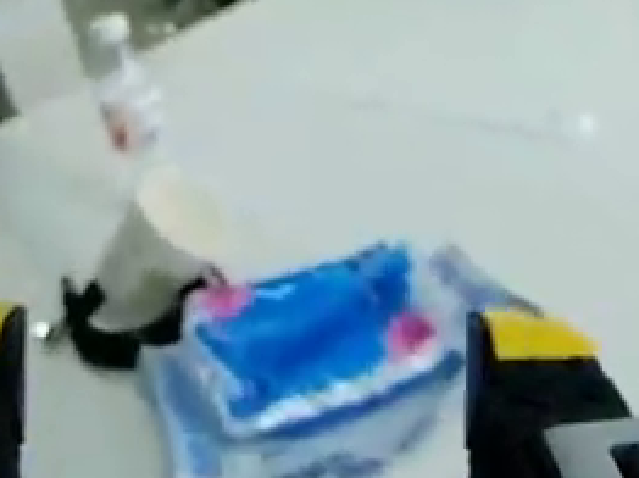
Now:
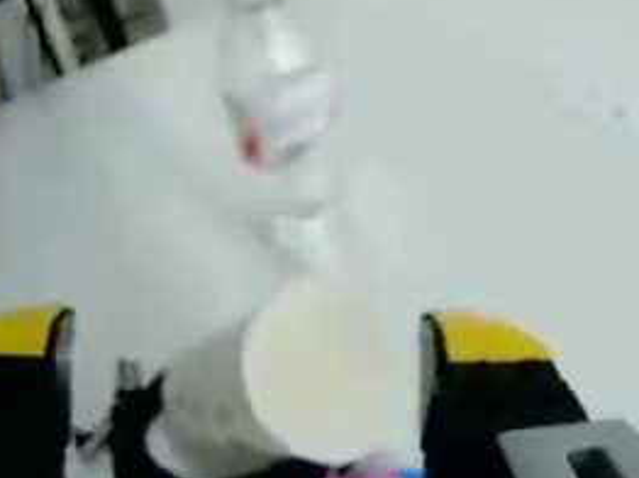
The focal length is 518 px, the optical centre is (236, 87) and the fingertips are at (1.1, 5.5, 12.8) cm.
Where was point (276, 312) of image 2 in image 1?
[157, 183]
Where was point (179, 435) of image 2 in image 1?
[112, 305]
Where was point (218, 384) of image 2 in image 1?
[133, 233]
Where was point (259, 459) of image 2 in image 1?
[174, 288]
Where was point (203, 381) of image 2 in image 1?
[118, 243]
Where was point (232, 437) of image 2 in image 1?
[146, 268]
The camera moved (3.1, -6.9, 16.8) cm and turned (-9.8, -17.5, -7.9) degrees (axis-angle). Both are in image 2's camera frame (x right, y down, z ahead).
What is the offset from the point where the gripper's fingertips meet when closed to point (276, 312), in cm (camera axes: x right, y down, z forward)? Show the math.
Match in image 1: (157, 183)
Lens distortion: large, but it has little effect on this depth
With the camera's turn undone = (157, 183) rotated by (9.8, 17.5, 7.9) degrees = (310, 92)
Disparity in y = 92 - 312 = -220 px
Pixels from centre = 92 - 87 = 5 px
Depth = (focal length * move down - pixels from centre * move ahead) / disparity = (518 * (-6.9) - 5 * 16.8) / (-220) = (-3574.2 - 84) / (-220) = -3658.2 / (-220) = 16.6 cm
Right of the camera: about 1.4 cm
Down from the camera: about 7.7 cm
Offset = (right, down, depth) - fingertips = (1.4, 7.7, 16.6) - (1.1, 5.5, 12.8) = (0.3, 2.2, 3.8) cm
Is that point where the fingertips would close? no
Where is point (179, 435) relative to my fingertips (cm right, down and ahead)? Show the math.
Match in image 1: (112, 305)
Lens distortion: too large to triangulate
Depth: about 19.5 cm
Right of the camera: about -2.6 cm
Down from the camera: about 15.7 cm
Offset = (right, down, depth) - fingertips = (-2.6, 15.7, 19.5) - (1.1, 5.5, 12.8) = (-3.7, 10.2, 6.7) cm
Is that point where the fingertips would close? no
